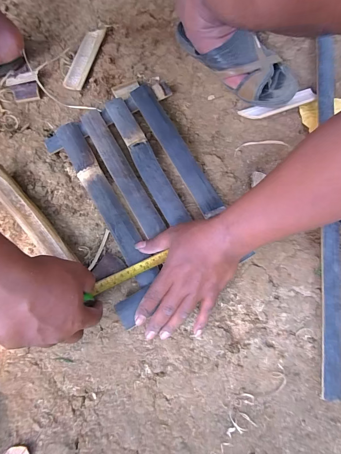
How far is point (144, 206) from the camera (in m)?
0.421
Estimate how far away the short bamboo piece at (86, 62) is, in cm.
51.8
